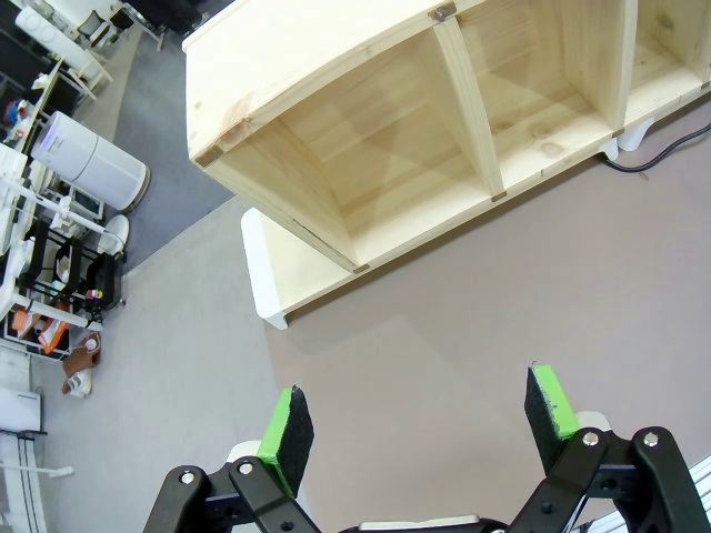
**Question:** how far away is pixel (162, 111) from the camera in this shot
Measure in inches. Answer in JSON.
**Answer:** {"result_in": 99.6}

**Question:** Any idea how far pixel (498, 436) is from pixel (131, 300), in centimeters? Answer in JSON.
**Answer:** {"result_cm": 213.2}

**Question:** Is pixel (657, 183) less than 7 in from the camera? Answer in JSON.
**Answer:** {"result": false}

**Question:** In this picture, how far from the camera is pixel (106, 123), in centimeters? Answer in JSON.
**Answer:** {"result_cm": 301.7}

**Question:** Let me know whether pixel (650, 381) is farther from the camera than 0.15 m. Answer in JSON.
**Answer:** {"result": true}

